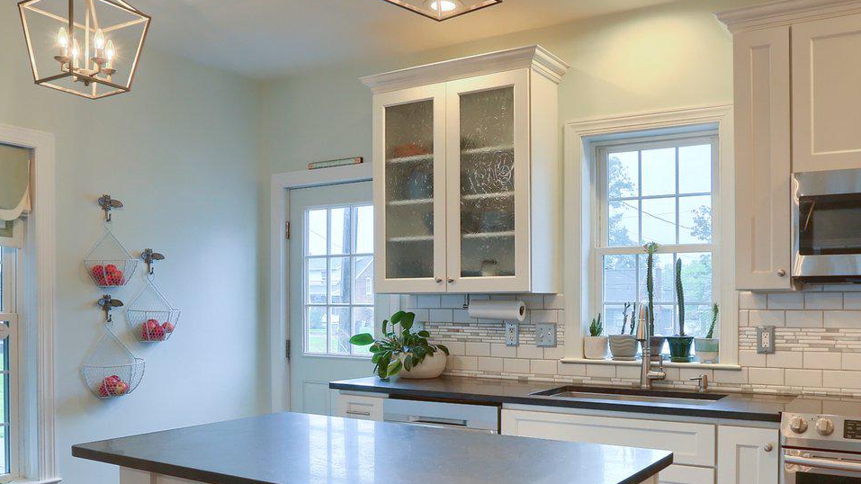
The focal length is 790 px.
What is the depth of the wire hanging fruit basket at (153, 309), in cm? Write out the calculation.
Edge pixels: (151, 276), (151, 343)
Physical size ≈ 36.5 cm
Size in pixels = 343 - 276 = 67 px
Depth = focal length · physical size / size in pixels = 790 · 36.5 / 67 = 430.4 cm
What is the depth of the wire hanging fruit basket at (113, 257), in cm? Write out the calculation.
Edge pixels: (105, 224), (111, 290)
Physical size ≈ 34.4 cm
Size in pixels = √((111 - 105)² + (290 - 224)²) = 66 px
Depth = focal length · physical size / size in pixels = 790 · 34.4 / 66 = 411.8 cm
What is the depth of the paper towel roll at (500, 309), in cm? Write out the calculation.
Edge pixels: (467, 309), (527, 311)
Physical size ≈ 30.9 cm
Size in pixels = √((527 - 467)² + (311 - 309)²) = 60 px
Depth = focal length · physical size / size in pixels = 790 · 30.9 / 60 = 406.9 cm
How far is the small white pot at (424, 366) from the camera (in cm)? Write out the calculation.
Edge pixels: (400, 378), (445, 351)
Physical size ≈ 27.3 cm
Size in pixels = √((445 - 400)² + (378 - 351)²) = 52 px
Depth = focal length · physical size / size in pixels = 790 · 27.3 / 52 = 414.8 cm
